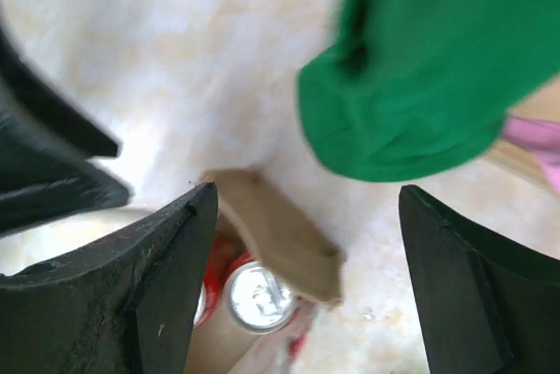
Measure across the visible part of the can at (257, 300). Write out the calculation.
Actual size ≈ 5.5 cm
Endpoints: (230, 277), (286, 324)
Size in the image = √((286 − 230)² + (324 − 277)²) = 73 px
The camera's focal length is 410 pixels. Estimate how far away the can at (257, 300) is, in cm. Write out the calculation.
Depth = focal length × actual size ÷ size in the image = 410 × 5.5 ÷ 73 = 30.9 cm
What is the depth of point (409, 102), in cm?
35.9
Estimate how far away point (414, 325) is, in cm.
40.8
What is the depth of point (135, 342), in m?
0.08
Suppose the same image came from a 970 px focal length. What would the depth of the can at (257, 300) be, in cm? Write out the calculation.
Depth = focal length × actual size ÷ size in the image = 970 × 5.5 ÷ 73 = 73.1 cm
